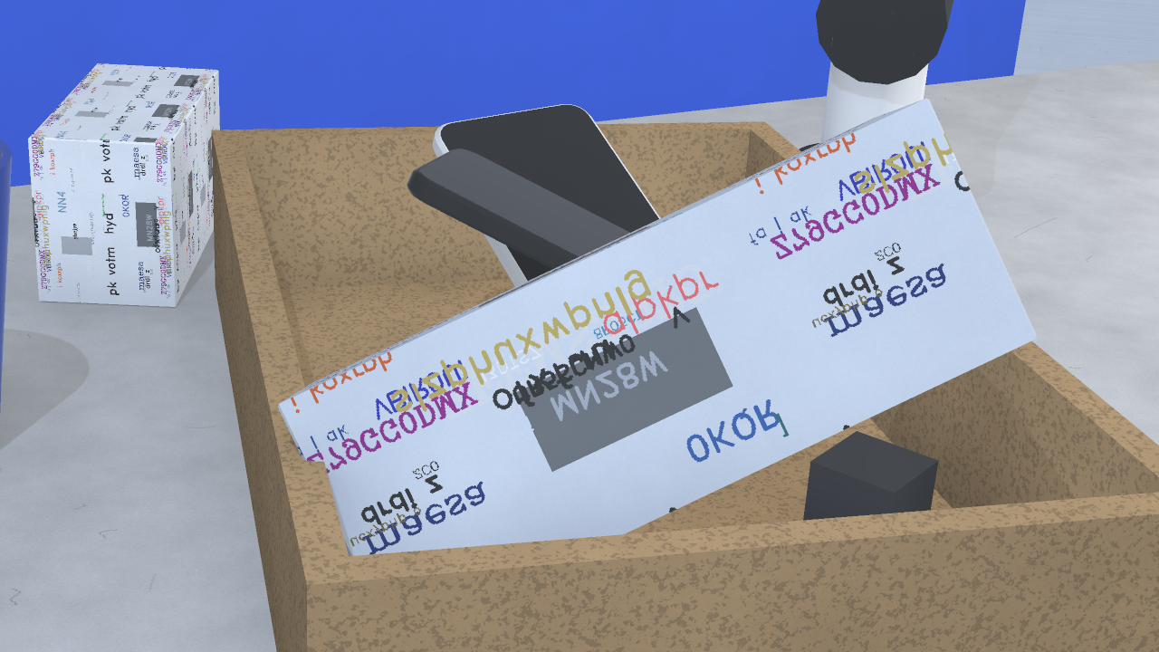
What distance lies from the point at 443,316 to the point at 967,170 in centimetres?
40.3

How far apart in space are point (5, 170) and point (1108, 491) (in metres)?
0.377

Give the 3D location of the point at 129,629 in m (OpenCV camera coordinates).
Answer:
(-0.138, 0.093, 0.522)

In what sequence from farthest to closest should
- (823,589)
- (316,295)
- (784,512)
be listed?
(316,295) → (784,512) → (823,589)

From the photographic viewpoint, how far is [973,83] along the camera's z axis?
1214 millimetres

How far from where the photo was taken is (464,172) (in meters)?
0.627

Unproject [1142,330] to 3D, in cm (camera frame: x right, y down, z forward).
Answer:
(26.4, 0.2, 79.9)

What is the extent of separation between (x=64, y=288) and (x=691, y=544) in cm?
40.5

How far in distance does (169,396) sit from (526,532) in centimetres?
24.9

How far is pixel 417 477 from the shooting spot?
47.3 cm

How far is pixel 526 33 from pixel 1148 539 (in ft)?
2.627

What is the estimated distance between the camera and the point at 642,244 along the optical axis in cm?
47.2

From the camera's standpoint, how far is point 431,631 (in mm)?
428

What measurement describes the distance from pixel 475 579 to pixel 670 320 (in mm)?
96

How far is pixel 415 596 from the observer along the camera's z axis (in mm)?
422

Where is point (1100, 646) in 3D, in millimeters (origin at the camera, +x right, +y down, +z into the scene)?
(149, 92, 488)

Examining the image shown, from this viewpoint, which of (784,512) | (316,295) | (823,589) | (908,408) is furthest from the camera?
(316,295)

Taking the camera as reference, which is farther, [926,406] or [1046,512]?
[926,406]

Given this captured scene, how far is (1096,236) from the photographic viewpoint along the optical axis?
0.921 metres

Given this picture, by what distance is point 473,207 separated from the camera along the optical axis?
0.593m

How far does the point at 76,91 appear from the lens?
0.788 m

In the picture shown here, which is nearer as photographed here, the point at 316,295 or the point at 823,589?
the point at 823,589
